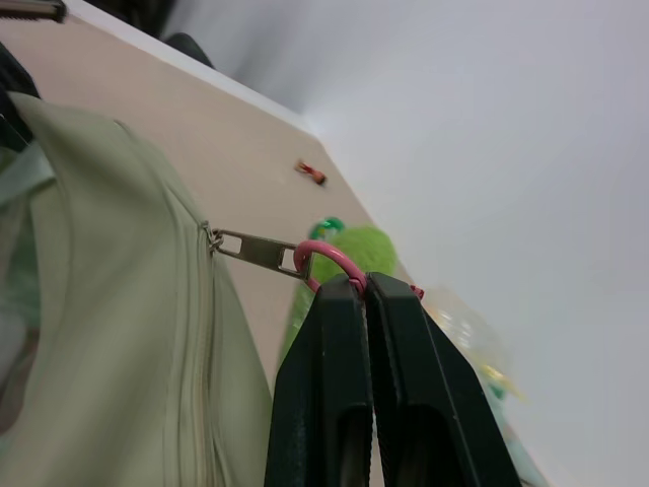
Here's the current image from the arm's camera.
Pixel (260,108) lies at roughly 90 cm from the camera.
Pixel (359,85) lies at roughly 90 cm from the camera.
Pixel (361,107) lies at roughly 89 cm from the camera.
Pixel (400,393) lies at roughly 6 cm from the camera.
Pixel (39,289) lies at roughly 20 cm from the camera.
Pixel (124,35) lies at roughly 72 cm from the camera.
